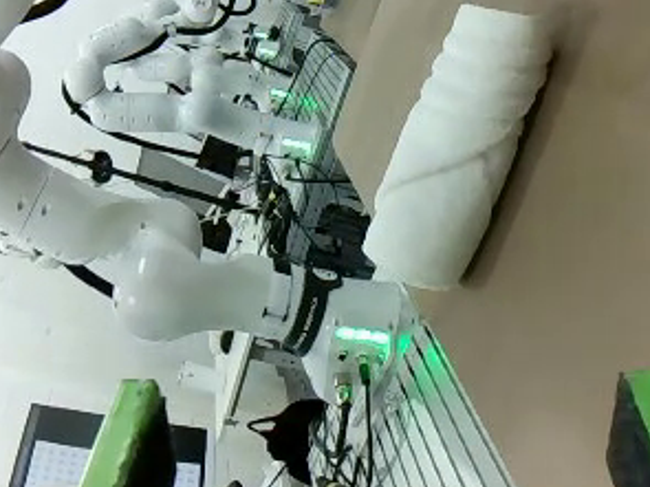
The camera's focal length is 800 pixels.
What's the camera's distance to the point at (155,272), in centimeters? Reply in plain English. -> The z-distance from the camera to the point at (155,272) is 99.5 cm.
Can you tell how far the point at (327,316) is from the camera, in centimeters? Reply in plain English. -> The point at (327,316) sits 109.9 cm from the camera.
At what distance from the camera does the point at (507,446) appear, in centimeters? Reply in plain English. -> The camera sees the point at (507,446) at a depth of 48.0 cm.
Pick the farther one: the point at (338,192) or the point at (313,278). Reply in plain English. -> Of the point at (338,192) and the point at (313,278), the one with the larger depth is the point at (338,192).
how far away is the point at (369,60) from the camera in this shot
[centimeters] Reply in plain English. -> Seen from the camera, the point at (369,60) lies at a depth of 114.4 cm.
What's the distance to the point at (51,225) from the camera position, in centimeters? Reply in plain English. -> The distance from the camera to the point at (51,225) is 94.9 cm.
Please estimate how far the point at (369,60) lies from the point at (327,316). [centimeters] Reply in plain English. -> Measured in 3D, the distance from the point at (369,60) to the point at (327,316) is 37.6 cm.
